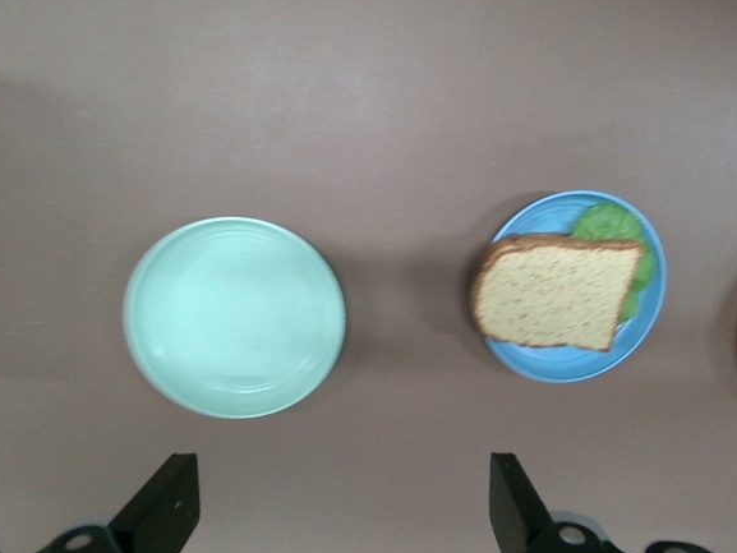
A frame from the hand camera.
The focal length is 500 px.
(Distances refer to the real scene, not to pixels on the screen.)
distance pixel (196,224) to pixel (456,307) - 10.5 inches.
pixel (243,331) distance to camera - 19.3 inches.
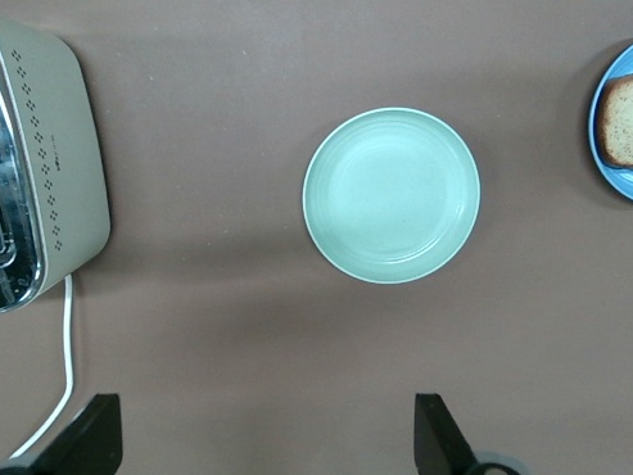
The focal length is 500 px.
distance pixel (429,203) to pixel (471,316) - 6.1 inches.
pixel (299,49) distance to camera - 21.1 inches.
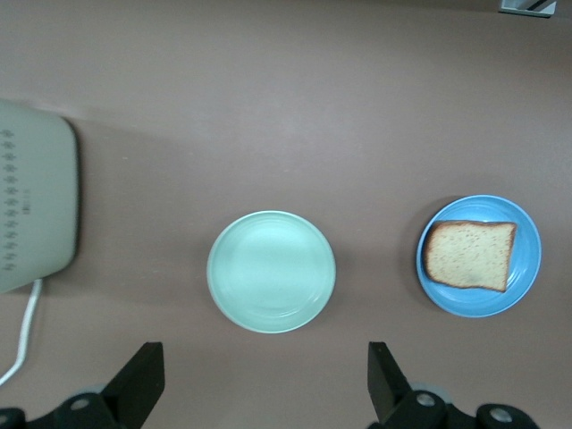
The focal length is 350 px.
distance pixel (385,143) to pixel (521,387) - 19.0 inches.
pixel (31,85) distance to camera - 21.0 inches.
